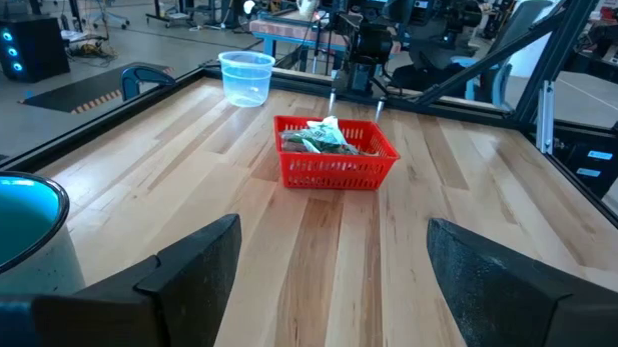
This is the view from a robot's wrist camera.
Is the spot at (391, 113) further away from the camera than the spot at (115, 148)?
Yes
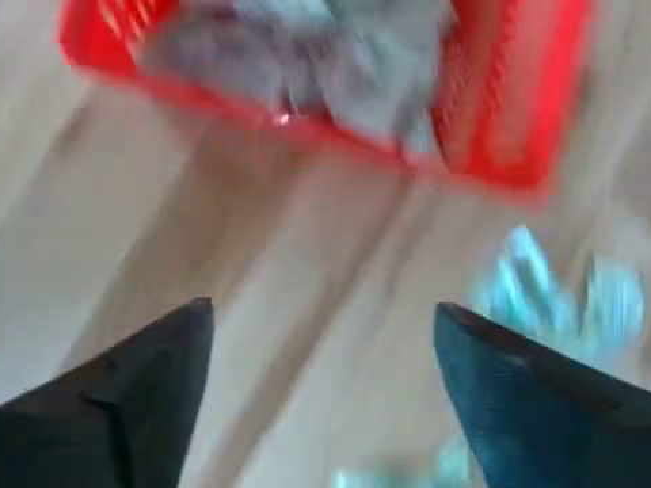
Is the spot at (524, 137) further away from the camera than the spot at (427, 267)?
No
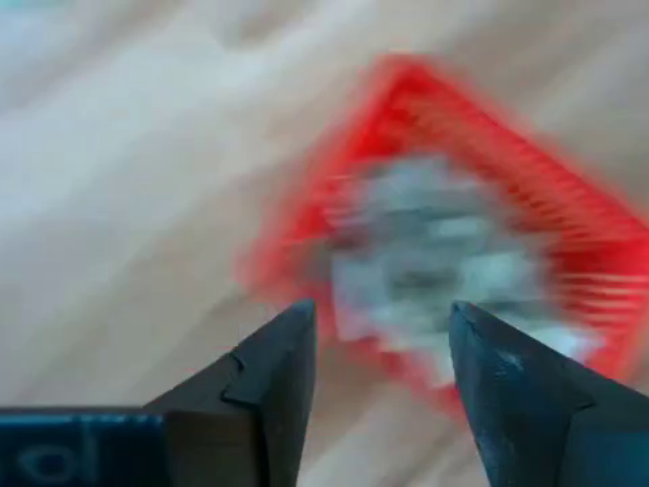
Is the spot at (555, 173) further away from the camera than the spot at (298, 186)?
No
